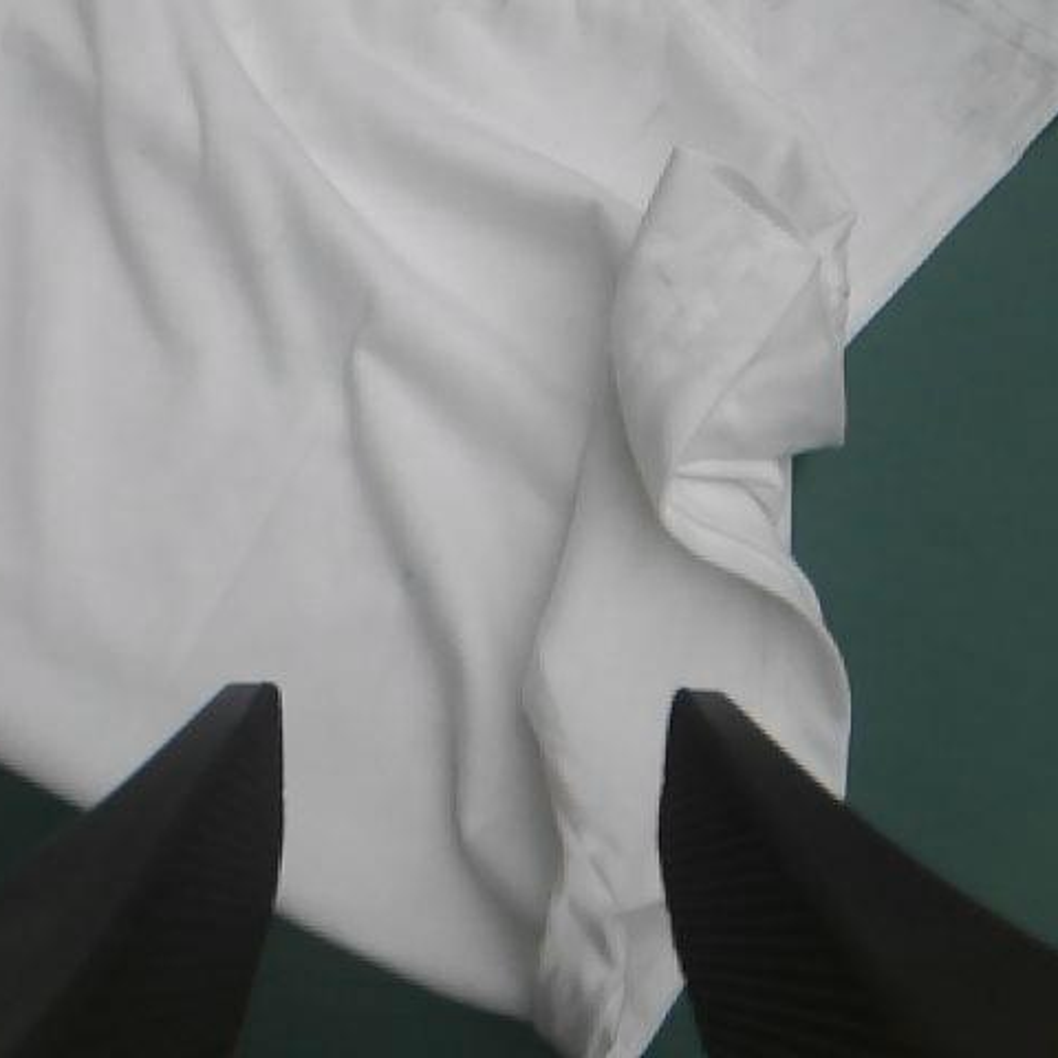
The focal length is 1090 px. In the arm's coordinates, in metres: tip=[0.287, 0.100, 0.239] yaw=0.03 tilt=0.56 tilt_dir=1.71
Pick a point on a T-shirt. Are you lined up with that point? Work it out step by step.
T-shirt: at (199, 375)
Where the gripper would land: (503, 726)
Gap right in the picture ≈ -0.084 m
Gap up in the picture ≈ 0.093 m
Picture right, in the arm's axes = (cos(yaw), sin(yaw)) = (cos(0.03), sin(0.03)) = (1.000, 0.030)
Picture up, in the arm's axes = (-sin(yaw), cos(yaw)) = (-0.030, 1.000)
Move = gap right × picture right + gap up × picture up = -0.084 × (1.000, 0.030) + 0.093 × (-0.030, 1.000) = (-0.087, 0.090) m
Target = tip + move = (0.287, 0.100) + (-0.087, 0.090) = (0.200, 0.190) m
Distance to move = √((-0.087)² + 0.090²) = 0.125 m
Lined up (within 0.02 m)? 0.125 ≥ 0.02, so no
